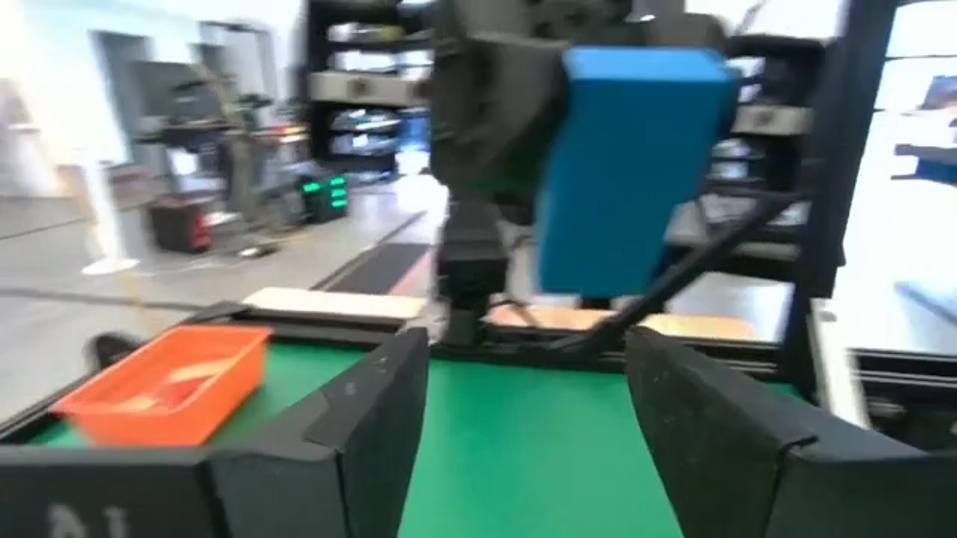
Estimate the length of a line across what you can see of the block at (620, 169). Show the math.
True size ≈ 3.6 cm
Endpoints: (547, 155), (700, 185)
Apparent size = √((700 - 547)² + (185 - 155)²) = 156 px
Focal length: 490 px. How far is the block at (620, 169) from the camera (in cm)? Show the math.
Depth = focal length × true size / apparent size = 490 × 3.6 / 156 = 11.3 cm
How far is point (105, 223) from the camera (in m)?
3.679
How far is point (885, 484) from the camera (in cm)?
4.6
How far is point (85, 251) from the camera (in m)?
3.848
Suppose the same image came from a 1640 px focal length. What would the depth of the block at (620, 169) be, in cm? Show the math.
Depth = focal length × true size / apparent size = 1640 × 3.6 / 156 = 37.8 cm
